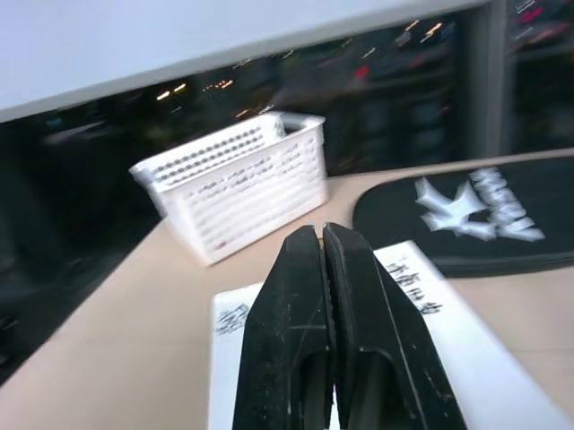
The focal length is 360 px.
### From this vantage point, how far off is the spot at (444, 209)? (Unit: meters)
0.449 meters

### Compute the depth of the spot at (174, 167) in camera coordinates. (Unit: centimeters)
60.7 centimeters

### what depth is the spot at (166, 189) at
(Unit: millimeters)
457 millimeters

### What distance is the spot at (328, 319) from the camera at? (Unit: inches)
2.5 inches

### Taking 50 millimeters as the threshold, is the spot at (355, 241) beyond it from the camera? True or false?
true

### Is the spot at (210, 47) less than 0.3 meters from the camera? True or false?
false

